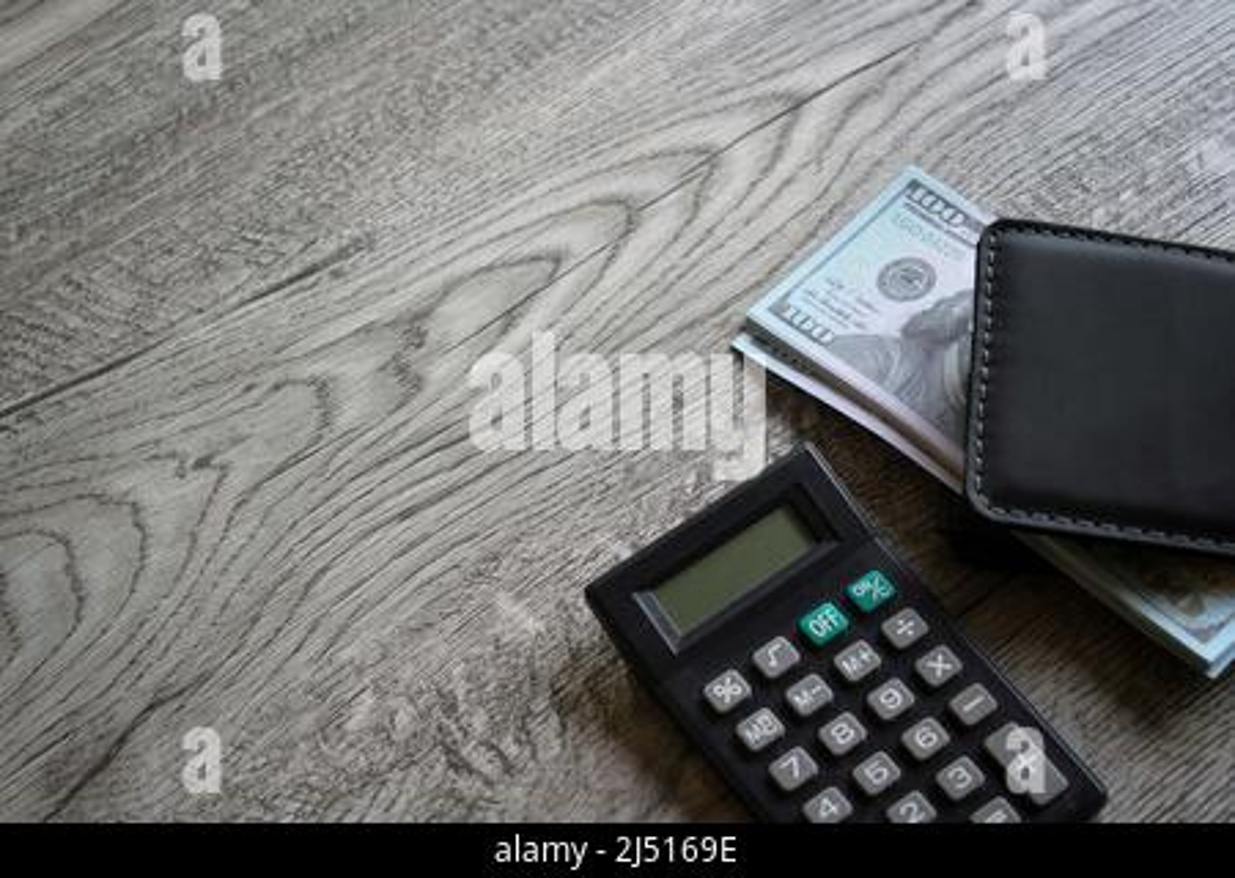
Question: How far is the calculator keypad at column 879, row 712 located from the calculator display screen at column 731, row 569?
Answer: 5 cm

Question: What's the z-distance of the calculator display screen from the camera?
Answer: 55 cm

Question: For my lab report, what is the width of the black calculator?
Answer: 7 cm

